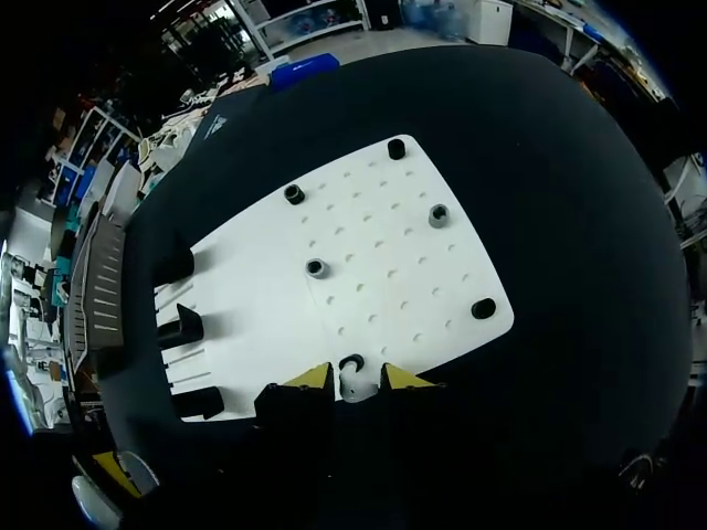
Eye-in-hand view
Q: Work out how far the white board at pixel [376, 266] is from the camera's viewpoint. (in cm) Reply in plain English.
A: It's 13.9 centimeters away.
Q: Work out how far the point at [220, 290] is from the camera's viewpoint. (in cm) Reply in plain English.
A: It's 16.2 centimeters away.
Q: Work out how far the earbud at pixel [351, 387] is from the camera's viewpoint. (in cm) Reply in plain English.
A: It's 12.8 centimeters away.
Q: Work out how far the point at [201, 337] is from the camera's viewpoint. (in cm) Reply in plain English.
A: It's 15.3 centimeters away.
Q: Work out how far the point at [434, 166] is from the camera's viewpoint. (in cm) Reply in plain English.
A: It's 14.4 centimeters away.
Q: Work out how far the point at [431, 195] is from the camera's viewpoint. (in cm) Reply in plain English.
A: It's 14.0 centimeters away.
